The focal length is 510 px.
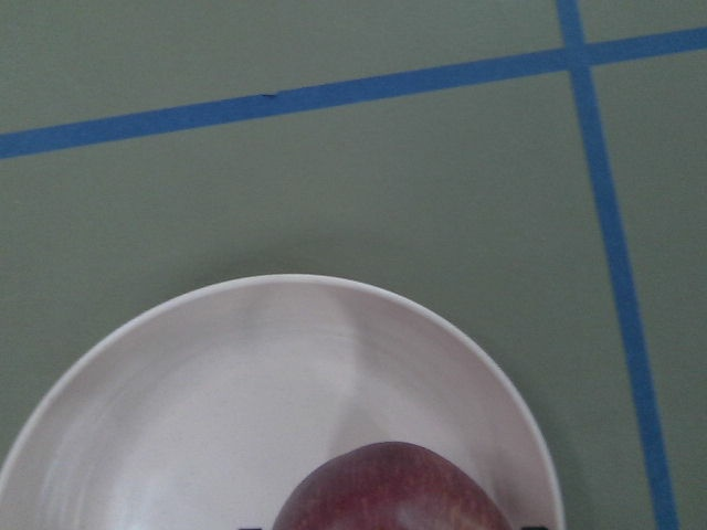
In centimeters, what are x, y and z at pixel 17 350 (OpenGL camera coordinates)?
(-12.9, -3.2, -19.6)

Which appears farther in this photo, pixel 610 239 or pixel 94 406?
pixel 610 239

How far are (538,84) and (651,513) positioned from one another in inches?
7.21

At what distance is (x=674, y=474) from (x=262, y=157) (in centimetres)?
21.2

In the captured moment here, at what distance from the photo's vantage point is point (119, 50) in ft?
0.675

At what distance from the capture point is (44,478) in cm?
17.9

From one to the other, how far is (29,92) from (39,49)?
1.8cm

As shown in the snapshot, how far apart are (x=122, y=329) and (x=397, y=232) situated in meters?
0.108

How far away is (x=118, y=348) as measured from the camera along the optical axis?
17.6 cm

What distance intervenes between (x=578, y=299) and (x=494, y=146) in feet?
0.237

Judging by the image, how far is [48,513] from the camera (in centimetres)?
18.2

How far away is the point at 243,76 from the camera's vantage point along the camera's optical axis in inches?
8.20

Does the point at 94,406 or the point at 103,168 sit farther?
the point at 103,168

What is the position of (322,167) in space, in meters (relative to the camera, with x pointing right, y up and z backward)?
(-0.013, 0.041, -0.208)

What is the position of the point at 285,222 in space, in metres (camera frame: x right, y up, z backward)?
(-0.027, 0.018, -0.206)

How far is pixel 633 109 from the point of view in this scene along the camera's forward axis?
0.714ft

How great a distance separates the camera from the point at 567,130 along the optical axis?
0.708 feet

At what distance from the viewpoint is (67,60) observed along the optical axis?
0.204 meters

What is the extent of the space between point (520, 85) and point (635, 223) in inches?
2.97

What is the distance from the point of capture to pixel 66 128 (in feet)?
0.665
